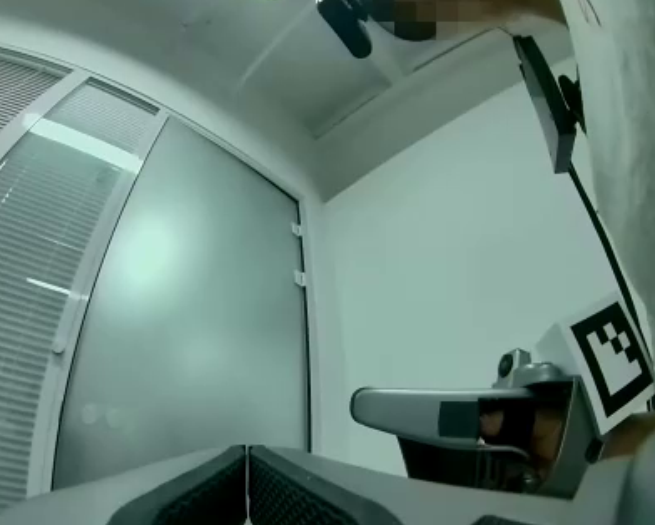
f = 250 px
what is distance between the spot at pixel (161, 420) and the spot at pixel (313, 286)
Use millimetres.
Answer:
As the crow flies, the spot at pixel (161, 420) to the spot at pixel (313, 286) is 893 mm.
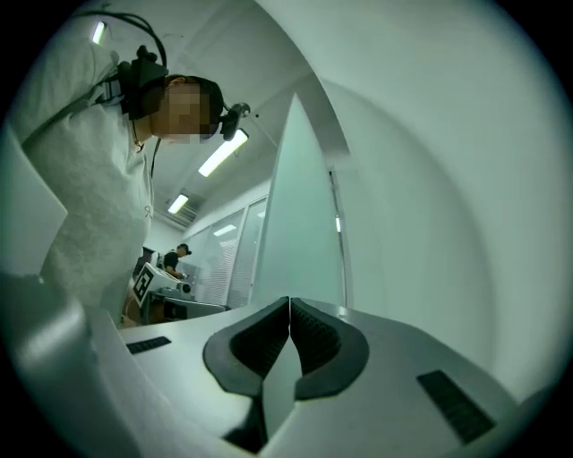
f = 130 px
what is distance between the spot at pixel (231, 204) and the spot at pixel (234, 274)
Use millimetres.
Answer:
As the crow flies, the spot at pixel (231, 204) to the spot at pixel (234, 274) is 1398 mm.
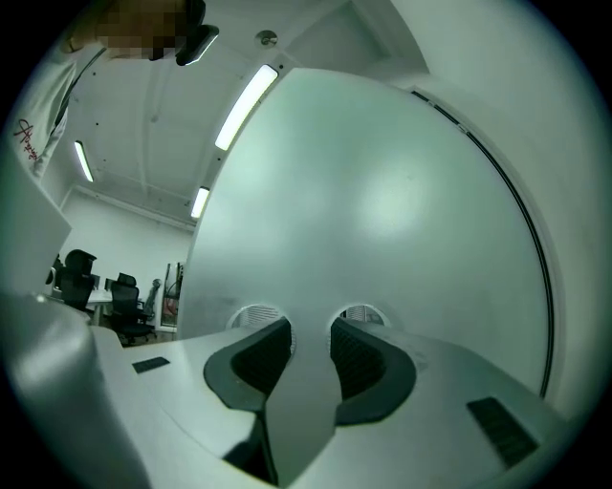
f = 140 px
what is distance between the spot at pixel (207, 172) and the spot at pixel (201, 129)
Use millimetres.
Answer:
As the crow flies, the spot at pixel (207, 172) to the spot at pixel (201, 129) is 973 mm.
